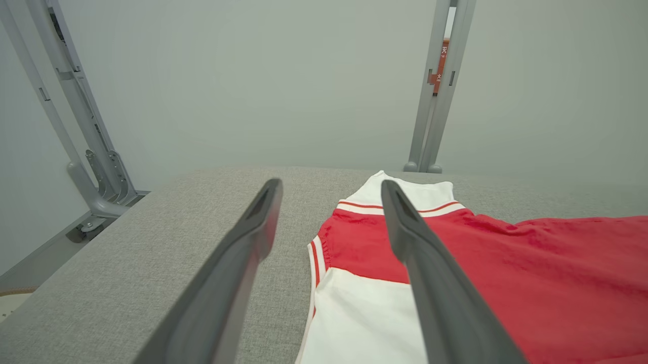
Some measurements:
Which of the garment located at x=547, y=273 and point x=497, y=203 is the camera farther from?
Point x=497, y=203.
Which of point x=193, y=178 and point x=299, y=194 is the camera farther from?
Point x=193, y=178.
Which of point x=546, y=209 and point x=404, y=22 is the camera farther from?
Point x=404, y=22.
Which of point x=59, y=90 and point x=453, y=175 is the camera farther from?
Point x=59, y=90.
dist the garment located at x=547, y=273 to point x=193, y=178?
0.492 m.
